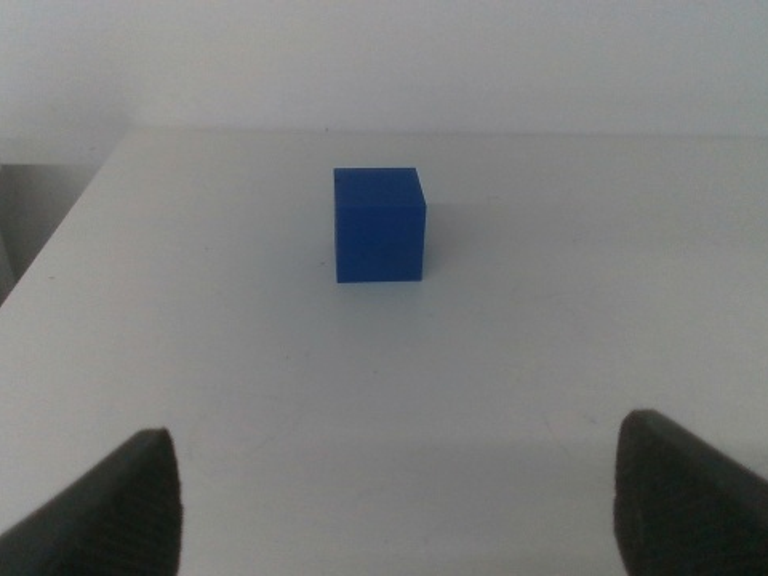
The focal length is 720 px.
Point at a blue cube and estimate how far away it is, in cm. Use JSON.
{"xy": [380, 224], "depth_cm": 40.8}
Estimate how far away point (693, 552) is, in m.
0.09
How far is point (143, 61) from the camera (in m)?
0.59
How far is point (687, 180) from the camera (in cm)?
55.8
